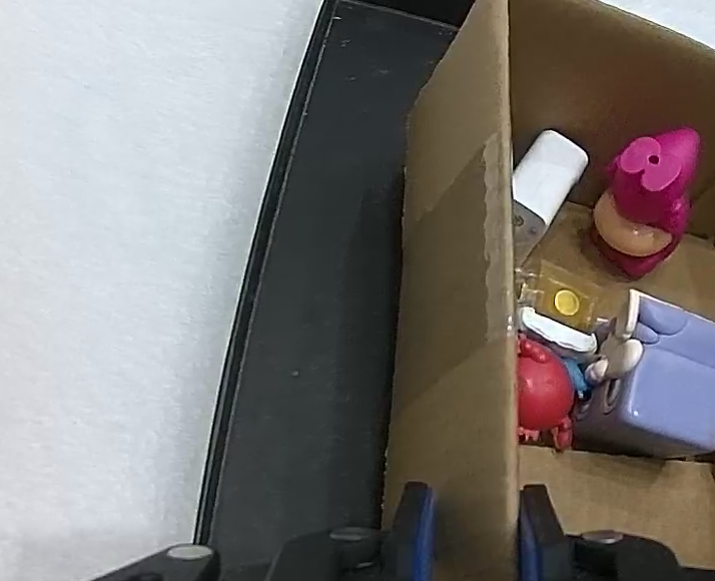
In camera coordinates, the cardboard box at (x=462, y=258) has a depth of 18 cm.
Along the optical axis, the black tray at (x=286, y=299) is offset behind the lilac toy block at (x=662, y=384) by 4 cm.
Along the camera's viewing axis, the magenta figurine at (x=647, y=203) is 25 cm out.
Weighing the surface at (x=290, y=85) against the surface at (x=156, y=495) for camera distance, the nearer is the surface at (x=156, y=495).
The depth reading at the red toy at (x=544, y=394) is 24 cm.
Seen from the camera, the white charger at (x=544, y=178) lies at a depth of 26 cm.
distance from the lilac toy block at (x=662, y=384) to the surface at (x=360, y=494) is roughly 11 cm
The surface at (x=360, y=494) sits 24 cm from the camera.
